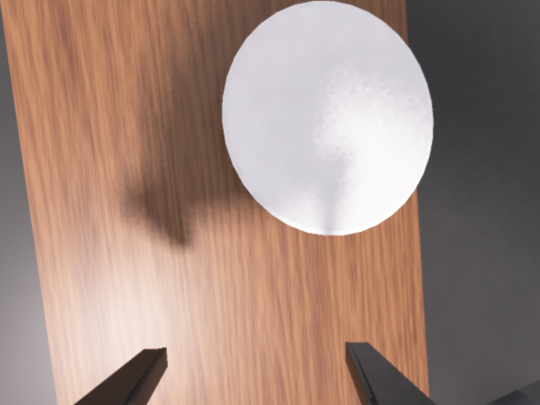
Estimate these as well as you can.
(1) Give me the depth of the plate @ <327, 117>. I need it in centimeters.
Solution: 22.9
(2) Which is closer to the camera if you compare the point at <464, 82> and the point at <157, 213>?
Solution: point at <157, 213>
(3) Has the point at <181, 282> got more than 9.6 centimetres of space between it and the camera? Return a boolean.
Solution: true
(4) Give me the depth of the point at <234, 215>. I need it in centimeters.
Solution: 21.9
(5) Of the point at <489, 168> and the point at <357, 50>, which one is farther from the camera?
Solution: point at <489, 168>
(6) What depth does the camera see the point at <295, 295> at? I need it in centimeters.
Solution: 23.3
(7) How long would a straight line from the point at <489, 168> to the plate @ <327, 117> be? I need it in centimeters.
Solution: 15.3
